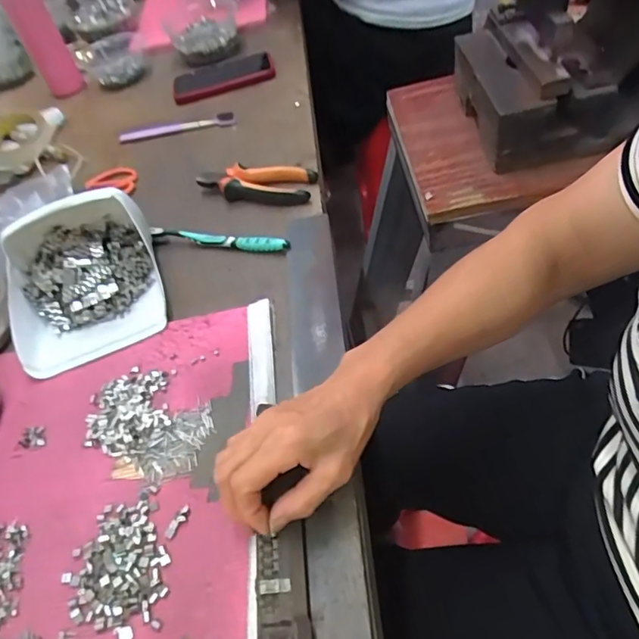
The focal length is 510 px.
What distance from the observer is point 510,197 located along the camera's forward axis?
1.960ft

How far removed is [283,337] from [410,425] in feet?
0.626

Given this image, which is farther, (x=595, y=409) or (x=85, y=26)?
(x=85, y=26)

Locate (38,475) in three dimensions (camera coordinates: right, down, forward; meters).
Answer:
(-0.236, 0.131, 0.429)

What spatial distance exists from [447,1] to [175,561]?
1.191m

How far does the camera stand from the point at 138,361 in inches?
19.18

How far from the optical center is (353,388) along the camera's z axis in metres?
0.357

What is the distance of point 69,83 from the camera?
0.954 metres

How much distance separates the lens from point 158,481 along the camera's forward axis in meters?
0.406

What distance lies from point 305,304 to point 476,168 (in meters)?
0.302

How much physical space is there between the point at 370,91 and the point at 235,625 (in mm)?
1219

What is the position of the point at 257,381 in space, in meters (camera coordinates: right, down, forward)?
(-0.055, 0.055, 0.445)

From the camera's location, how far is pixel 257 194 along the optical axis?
0.613 meters

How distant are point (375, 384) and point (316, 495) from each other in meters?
0.085

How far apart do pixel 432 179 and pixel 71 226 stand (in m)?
0.432

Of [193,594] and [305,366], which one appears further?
[305,366]

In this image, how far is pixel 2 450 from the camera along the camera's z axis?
45.1cm

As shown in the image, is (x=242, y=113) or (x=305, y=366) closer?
(x=305, y=366)

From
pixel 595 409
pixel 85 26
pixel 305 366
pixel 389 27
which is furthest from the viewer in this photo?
pixel 389 27

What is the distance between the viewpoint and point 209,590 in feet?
1.146

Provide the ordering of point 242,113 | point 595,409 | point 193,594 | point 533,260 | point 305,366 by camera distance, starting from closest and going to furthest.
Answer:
point 193,594
point 533,260
point 305,366
point 595,409
point 242,113

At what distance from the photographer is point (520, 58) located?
60.5 centimetres

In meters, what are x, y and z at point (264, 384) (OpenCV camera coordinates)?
(-0.048, 0.057, 0.444)
